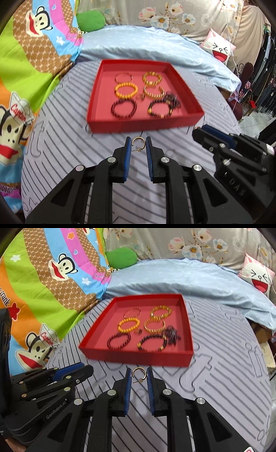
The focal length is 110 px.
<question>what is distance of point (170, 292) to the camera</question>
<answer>18.5 inches.</answer>
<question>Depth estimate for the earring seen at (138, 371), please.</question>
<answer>8.5 inches.</answer>
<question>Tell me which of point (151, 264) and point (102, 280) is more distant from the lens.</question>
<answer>Point (151, 264).</answer>
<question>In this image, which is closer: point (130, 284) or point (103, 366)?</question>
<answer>Point (103, 366).</answer>
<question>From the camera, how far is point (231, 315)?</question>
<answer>10.9 inches.</answer>
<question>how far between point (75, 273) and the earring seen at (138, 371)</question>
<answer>24.4 inches.</answer>
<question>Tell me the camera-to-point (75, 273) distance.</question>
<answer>18.3 inches.</answer>
